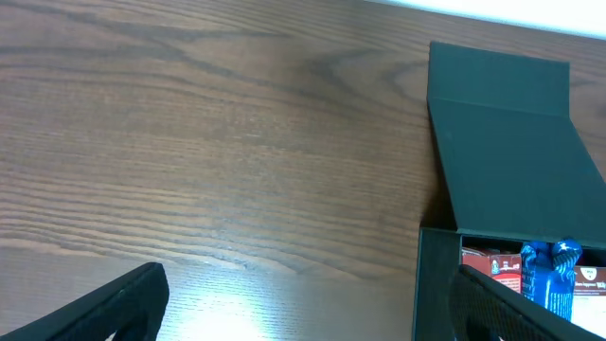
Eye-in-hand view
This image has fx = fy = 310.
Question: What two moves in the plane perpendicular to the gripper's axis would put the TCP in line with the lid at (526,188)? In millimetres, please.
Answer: 245 millimetres right, 93 millimetres down

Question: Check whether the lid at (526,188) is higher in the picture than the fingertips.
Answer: Yes

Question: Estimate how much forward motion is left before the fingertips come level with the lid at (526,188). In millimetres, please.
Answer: About 224 millimetres

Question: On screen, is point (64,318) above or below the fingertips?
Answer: Below

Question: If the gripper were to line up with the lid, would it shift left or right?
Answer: Right

